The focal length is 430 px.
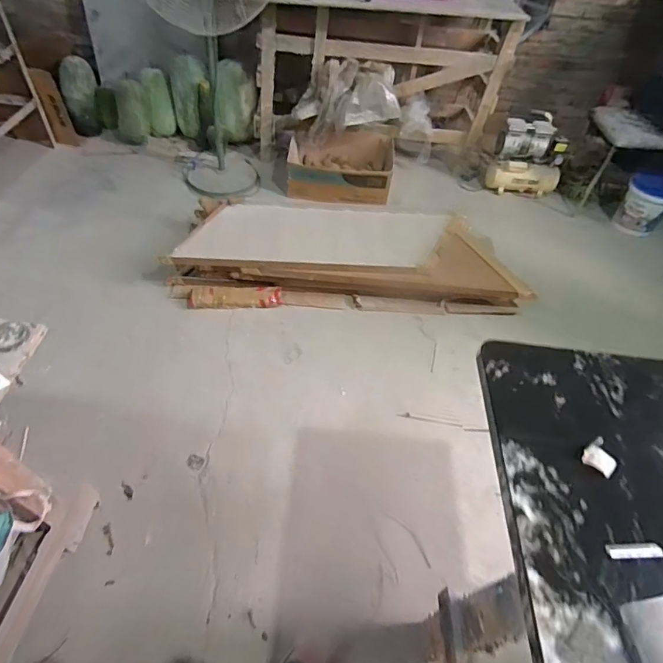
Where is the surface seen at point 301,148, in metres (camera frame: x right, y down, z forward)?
(-0.188, -1.043, 2.599)

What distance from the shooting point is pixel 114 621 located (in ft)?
3.59

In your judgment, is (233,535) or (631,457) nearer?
(631,457)

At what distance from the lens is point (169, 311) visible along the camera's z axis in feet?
6.21

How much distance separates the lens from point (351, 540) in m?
1.34

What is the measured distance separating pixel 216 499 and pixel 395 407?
0.75 meters

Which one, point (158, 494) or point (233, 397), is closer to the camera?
point (158, 494)

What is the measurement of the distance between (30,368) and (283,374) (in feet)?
3.09

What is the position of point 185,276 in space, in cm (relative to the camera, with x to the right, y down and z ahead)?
(-68.9, -25.0, 200.5)

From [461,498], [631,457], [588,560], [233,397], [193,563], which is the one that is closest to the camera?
[588,560]

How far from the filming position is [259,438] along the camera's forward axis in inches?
59.28

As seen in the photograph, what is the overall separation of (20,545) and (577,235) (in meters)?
2.92

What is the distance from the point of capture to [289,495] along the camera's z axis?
1384mm

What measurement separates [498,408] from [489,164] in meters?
2.29

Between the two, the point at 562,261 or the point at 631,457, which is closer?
the point at 631,457

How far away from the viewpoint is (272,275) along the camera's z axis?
1.96 m

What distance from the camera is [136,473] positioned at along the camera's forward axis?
1.36 m

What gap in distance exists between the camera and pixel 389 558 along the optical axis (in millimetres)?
1308

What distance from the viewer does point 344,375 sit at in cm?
178.3

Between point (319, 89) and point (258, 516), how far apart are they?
2180 mm

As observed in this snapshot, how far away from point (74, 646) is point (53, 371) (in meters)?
0.93

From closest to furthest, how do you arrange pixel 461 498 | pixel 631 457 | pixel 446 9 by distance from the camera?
pixel 631 457, pixel 461 498, pixel 446 9

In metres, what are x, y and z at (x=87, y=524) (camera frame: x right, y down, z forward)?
(-0.735, 0.579, 1.202)
